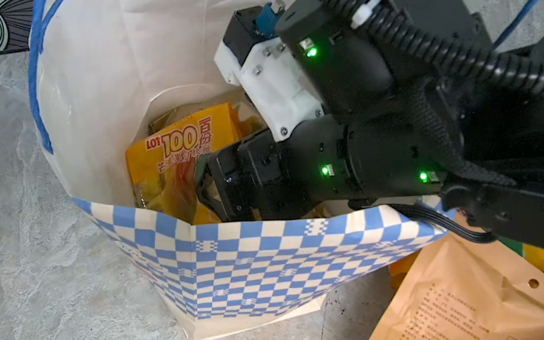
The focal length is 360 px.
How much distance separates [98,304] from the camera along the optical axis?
1.302 ft

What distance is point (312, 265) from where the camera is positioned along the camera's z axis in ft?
0.771

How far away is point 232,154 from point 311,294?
12.8 centimetres

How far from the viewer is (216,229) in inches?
6.99

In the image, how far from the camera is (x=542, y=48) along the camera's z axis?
17.6 cm

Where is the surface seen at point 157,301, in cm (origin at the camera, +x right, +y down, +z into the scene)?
(-13.6, 14.5, 40.7)

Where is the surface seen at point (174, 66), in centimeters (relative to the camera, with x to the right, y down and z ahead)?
(-11.4, -11.0, 41.1)

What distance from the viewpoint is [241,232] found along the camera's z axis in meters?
0.183

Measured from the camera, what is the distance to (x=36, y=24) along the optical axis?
0.642 feet

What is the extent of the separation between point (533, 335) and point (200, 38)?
39.3cm

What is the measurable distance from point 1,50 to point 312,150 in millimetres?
609

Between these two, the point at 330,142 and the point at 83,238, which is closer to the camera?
the point at 330,142

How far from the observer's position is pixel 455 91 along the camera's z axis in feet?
0.526

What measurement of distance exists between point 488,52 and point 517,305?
29.2 centimetres

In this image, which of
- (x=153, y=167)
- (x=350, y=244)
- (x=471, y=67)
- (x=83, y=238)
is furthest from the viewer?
(x=83, y=238)

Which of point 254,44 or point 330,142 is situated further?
point 254,44

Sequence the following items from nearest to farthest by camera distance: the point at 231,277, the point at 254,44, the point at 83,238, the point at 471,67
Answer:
the point at 471,67 → the point at 231,277 → the point at 254,44 → the point at 83,238

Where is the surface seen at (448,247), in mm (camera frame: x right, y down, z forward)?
(161, 70, 371)

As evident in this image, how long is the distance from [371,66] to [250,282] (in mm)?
150

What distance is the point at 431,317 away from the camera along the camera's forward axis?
0.369 m

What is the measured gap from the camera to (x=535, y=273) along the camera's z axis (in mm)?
365

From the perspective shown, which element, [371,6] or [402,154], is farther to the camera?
[402,154]

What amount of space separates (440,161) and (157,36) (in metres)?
0.290
